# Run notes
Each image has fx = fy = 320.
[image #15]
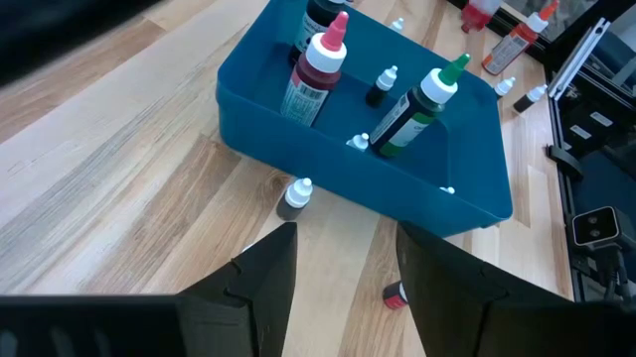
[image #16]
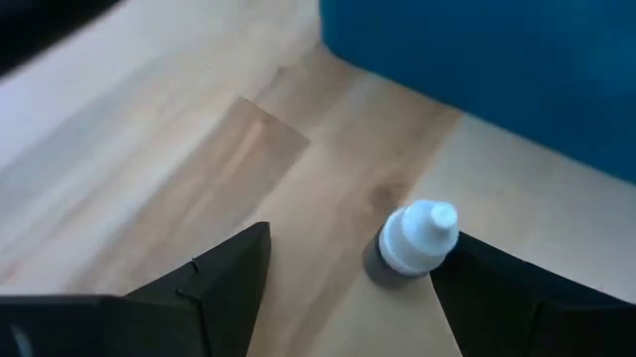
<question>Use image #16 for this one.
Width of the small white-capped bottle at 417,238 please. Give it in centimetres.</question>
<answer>2.1 centimeters.</answer>
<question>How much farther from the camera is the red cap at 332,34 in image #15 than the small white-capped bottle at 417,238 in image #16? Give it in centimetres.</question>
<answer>13.4 centimeters.</answer>
